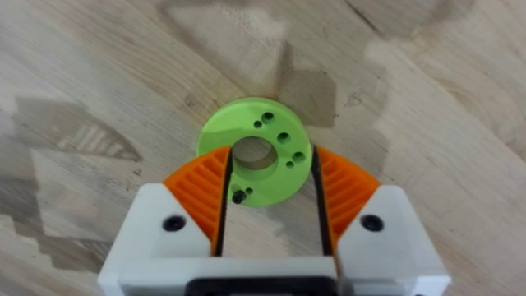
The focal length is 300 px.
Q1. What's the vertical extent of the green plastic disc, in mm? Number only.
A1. 19

